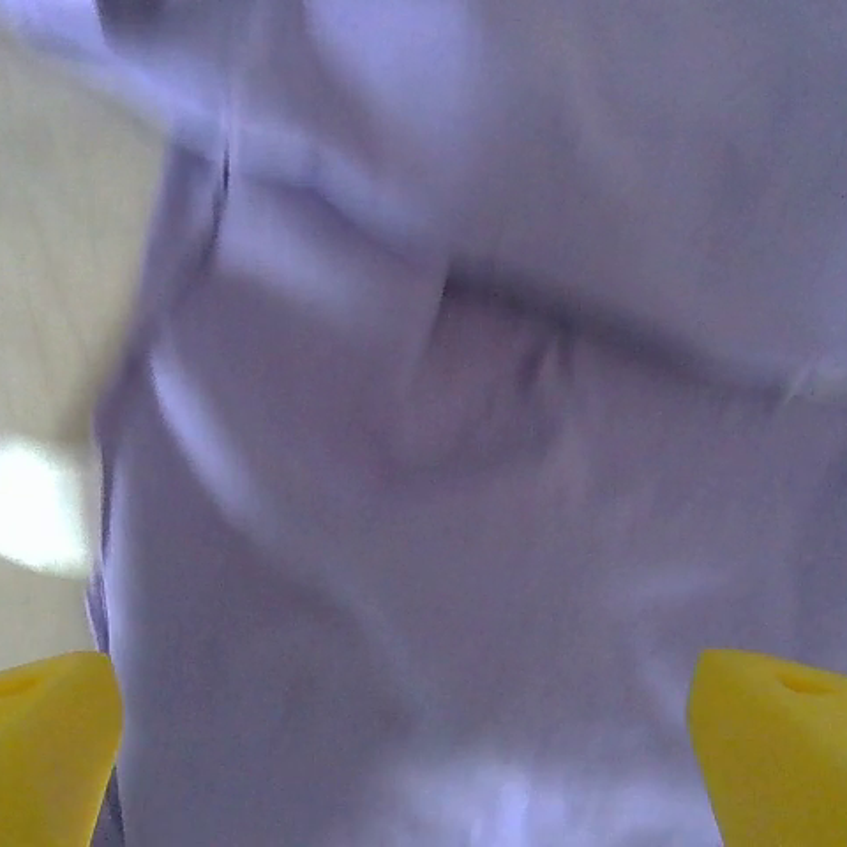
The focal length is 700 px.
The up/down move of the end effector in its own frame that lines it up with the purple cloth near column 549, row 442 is 4 centimeters down.
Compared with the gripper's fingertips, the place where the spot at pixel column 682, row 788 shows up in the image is lower.
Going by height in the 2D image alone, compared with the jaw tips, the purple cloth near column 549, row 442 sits higher.
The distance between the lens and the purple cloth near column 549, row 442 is 24 centimeters.
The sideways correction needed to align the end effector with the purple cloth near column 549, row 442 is 5 centimeters right.
